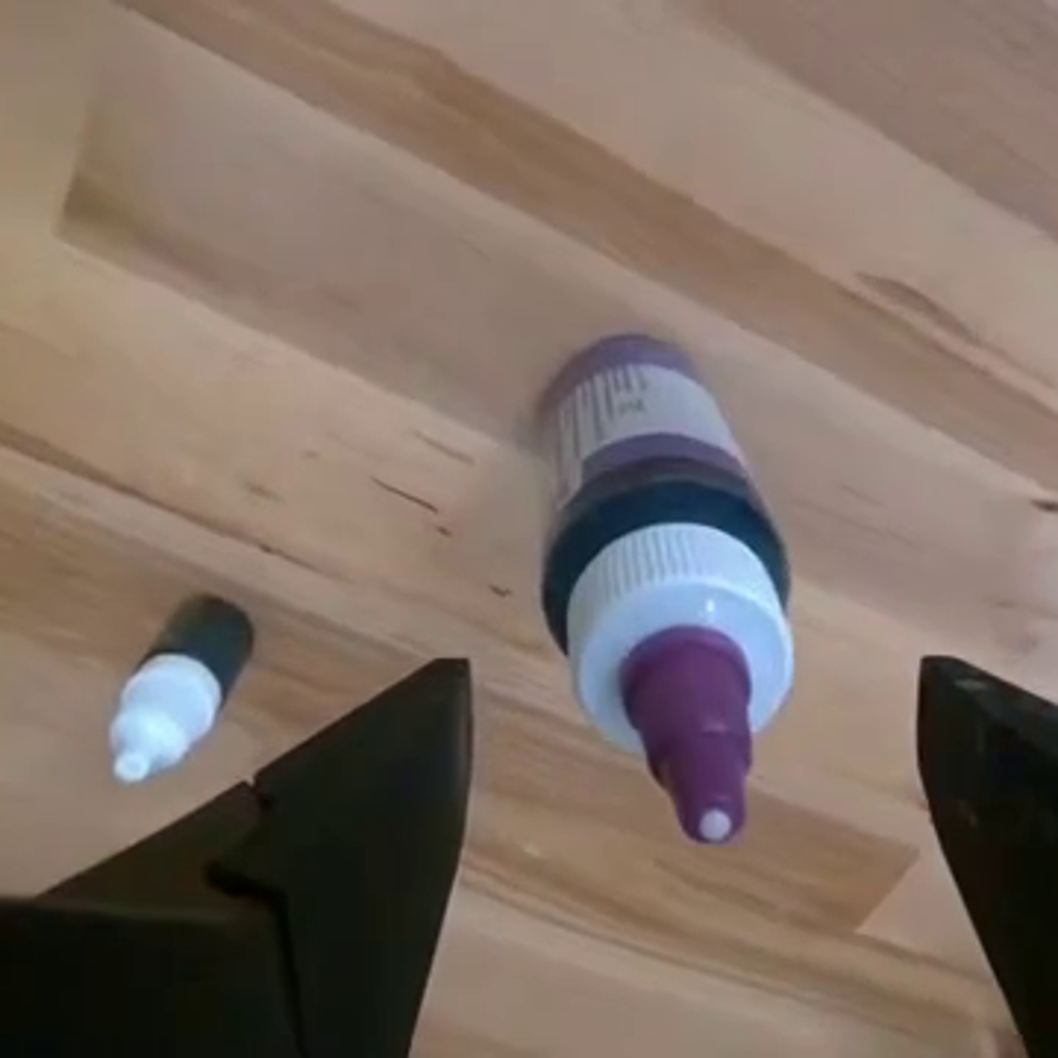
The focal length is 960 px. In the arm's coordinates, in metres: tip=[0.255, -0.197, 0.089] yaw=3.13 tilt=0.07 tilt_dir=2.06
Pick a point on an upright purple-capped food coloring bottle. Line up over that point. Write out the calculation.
Upright purple-capped food coloring bottle: at (656, 559)
Going straight down, the gripper lands at: (704, 696)
Gap right in the picture ~ -0.005 m
Gap up in the picture ~ 0.013 m
Picture right, in the arm's axes = (cos(yaw), sin(yaw)) = (cos(3.13), sin(3.13)) = (-1.000, 0.012)
Picture up, in the arm's axes = (-sin(yaw), cos(yaw)) = (-0.012, -1.000)
Move = gap right * picture right + gap up * picture up = -0.005 * (-1.000, 0.012) + 0.013 * (-0.012, -1.000) = (0.005, -0.013) m
Target = tip + move = (0.255, -0.197) + (0.005, -0.013) = (0.260, -0.210) m
Length of the move = sqrt(0.005**2 + (-0.013)**2) = 0.014 m
Already lined up (within 0.02 m)? 0.014 < 0.02, so yes
